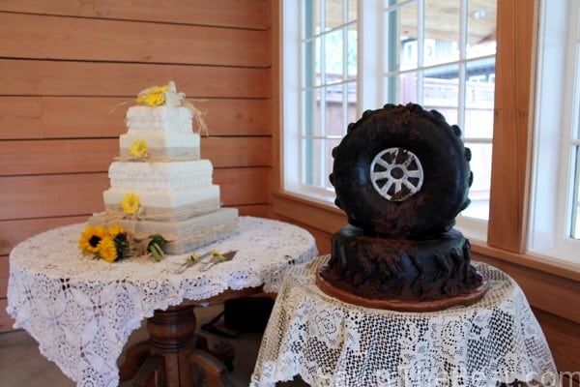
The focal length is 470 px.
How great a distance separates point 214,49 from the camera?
8.88ft

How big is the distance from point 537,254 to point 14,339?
2.52 m

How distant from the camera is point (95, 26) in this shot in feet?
8.07

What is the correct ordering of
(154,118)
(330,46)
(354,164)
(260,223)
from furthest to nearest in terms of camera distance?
(330,46) → (260,223) → (154,118) → (354,164)

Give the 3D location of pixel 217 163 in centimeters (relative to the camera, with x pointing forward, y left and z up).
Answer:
(279, 43, 18)

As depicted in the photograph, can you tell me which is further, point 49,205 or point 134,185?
point 49,205

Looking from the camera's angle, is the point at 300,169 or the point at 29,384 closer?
the point at 29,384

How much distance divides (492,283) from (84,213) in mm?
2121

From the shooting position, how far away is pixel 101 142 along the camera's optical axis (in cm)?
255

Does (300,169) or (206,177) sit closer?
(206,177)

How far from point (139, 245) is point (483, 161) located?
119cm

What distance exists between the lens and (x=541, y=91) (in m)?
1.26

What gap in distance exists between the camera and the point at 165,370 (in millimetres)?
1738

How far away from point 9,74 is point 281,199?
1.53 metres

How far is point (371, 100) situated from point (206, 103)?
1056 mm

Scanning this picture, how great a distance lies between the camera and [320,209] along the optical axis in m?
2.29

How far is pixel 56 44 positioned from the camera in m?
2.40

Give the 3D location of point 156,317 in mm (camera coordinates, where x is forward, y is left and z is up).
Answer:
(1678, 477, -442)

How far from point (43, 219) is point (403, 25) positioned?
2022mm

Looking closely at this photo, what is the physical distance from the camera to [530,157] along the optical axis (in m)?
1.29

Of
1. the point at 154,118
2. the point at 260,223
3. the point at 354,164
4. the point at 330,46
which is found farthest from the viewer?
the point at 330,46

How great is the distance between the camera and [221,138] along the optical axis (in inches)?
110

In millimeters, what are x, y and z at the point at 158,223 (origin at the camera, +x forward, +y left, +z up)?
(1539, 431, -96)
